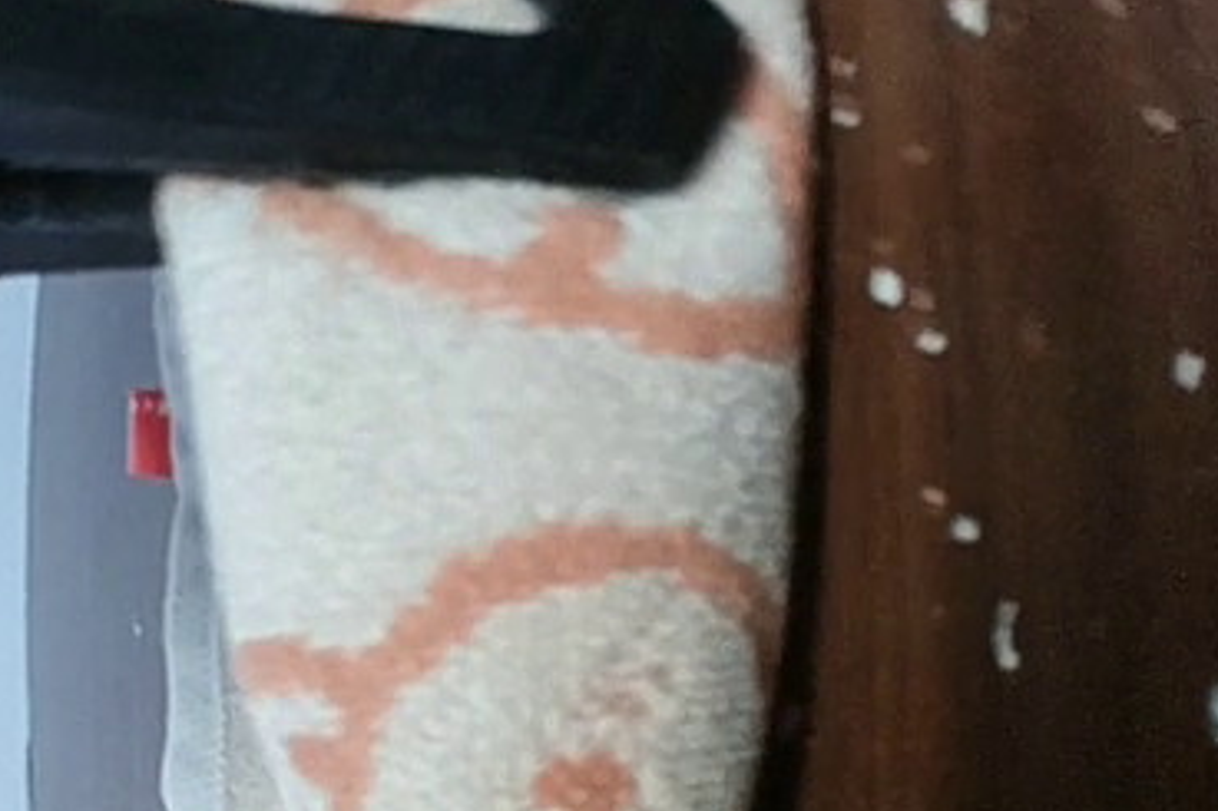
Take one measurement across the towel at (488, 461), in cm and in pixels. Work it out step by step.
True size ≈ 4.3 cm
Edge pixels: (206, 461), (792, 461)
Apparent size = 792 - 206 = 586 px
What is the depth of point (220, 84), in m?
0.070
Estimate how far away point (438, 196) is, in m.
0.077
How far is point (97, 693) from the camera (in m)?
0.359
